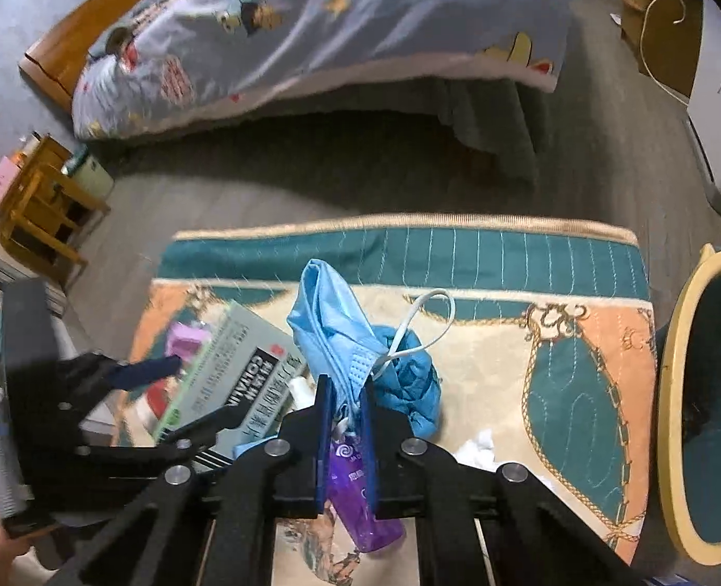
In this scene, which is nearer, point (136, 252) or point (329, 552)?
point (329, 552)

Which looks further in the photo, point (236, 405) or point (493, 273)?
point (493, 273)

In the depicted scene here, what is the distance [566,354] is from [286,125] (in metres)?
0.892

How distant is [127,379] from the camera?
0.581 feet

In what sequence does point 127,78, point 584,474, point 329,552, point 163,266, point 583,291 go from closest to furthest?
point 584,474 < point 329,552 < point 583,291 < point 163,266 < point 127,78

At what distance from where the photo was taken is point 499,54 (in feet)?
0.758

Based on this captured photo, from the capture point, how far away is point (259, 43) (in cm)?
40.6

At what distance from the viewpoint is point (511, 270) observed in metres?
0.221

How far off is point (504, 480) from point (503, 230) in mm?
212

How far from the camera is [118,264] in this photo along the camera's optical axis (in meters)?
0.828

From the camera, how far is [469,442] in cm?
18.0

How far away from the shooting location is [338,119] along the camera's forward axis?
75.8 cm

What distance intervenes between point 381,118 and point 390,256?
605 mm

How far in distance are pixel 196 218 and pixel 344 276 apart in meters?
0.675

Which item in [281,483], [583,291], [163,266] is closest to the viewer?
[281,483]

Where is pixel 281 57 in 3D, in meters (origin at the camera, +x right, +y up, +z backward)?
(-0.121, 0.383, -0.403)

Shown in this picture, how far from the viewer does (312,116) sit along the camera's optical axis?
0.801 m

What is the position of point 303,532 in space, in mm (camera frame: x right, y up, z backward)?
(-40, -175, -185)

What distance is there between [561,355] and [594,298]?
0.172 feet

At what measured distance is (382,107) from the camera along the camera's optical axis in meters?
0.470

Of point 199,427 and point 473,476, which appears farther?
point 199,427

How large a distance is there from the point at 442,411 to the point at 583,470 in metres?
0.112

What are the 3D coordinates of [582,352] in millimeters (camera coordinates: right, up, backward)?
(154, -38, -181)
